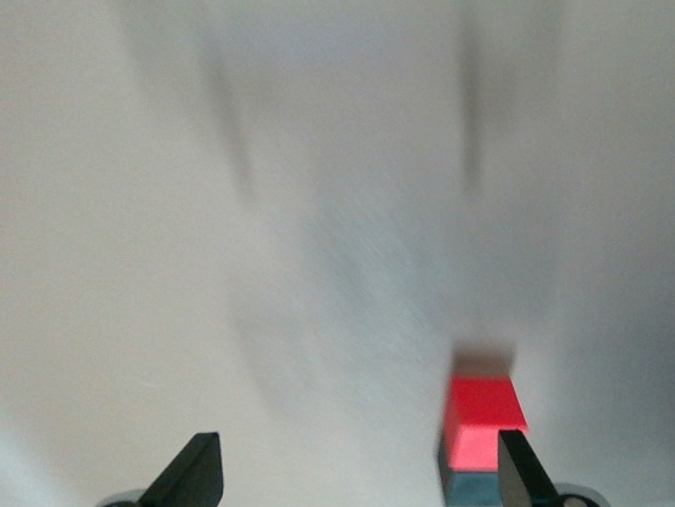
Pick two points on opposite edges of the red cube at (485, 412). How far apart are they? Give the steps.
Physical size ≈ 4.7 cm
Edges: (485, 377), (485, 471)
Size in the image = 471 − 377 = 94 px
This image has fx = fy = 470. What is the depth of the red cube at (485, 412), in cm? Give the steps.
Distance = focal length × physical size ÷ size in the image = 470 × 4.7 ÷ 94 = 23.5 cm
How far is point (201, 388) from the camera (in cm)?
25.5
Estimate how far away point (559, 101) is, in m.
0.183
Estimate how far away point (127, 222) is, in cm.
20.1
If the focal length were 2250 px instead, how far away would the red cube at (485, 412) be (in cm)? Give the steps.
Distance = focal length × physical size ÷ size in the image = 2250 × 4.7 ÷ 94 = 112.5 cm
